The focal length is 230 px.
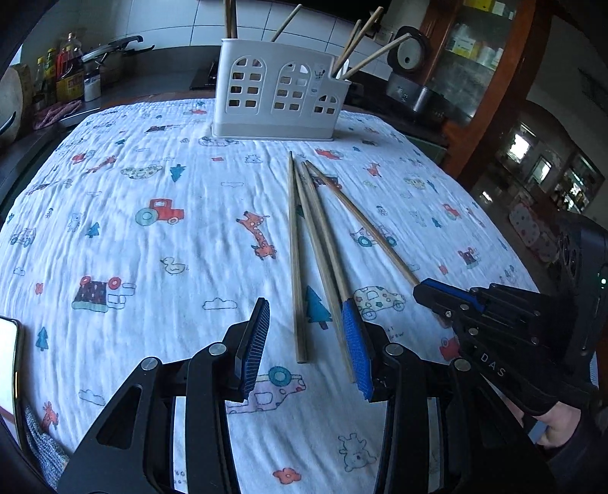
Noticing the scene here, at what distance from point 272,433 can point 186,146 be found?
30.8 centimetres

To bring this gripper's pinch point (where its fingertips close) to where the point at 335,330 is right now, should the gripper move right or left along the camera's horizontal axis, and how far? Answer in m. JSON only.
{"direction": "right", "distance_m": 0.019}

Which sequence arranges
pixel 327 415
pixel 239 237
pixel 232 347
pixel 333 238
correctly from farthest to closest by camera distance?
pixel 333 238, pixel 239 237, pixel 327 415, pixel 232 347

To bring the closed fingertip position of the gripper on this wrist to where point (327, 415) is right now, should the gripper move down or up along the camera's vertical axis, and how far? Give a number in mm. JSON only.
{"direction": "down", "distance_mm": 63}

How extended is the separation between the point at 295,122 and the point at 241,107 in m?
0.08

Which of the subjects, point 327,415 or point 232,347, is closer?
point 232,347

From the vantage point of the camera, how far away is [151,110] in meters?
0.33

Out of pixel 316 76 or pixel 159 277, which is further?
pixel 316 76

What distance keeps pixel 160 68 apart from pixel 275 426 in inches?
48.16

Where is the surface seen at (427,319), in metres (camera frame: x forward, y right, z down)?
(0.169, 0.100, 0.061)

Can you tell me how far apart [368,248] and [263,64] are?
0.830 ft

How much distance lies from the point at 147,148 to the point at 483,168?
1.42 metres

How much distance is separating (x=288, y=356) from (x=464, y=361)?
3.86 inches

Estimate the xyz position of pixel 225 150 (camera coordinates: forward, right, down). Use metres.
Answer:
(0.264, -0.101, -0.119)

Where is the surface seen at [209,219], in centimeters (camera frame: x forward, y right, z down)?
(18.3, -8.1, -2.2)

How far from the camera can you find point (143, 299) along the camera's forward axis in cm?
12.4

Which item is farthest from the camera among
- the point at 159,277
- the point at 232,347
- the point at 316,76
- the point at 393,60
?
the point at 393,60

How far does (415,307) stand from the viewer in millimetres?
175

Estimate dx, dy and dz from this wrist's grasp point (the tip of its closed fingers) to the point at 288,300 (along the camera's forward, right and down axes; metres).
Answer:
(0.025, -0.012, 0.002)

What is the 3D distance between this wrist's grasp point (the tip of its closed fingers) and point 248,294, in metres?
0.04

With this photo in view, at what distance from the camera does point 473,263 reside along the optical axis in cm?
24.3

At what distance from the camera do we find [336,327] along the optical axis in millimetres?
149

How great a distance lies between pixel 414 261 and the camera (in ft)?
0.70

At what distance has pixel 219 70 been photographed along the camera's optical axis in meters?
0.22

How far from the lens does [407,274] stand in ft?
0.64

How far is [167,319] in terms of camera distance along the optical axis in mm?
122

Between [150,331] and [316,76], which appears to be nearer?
[150,331]
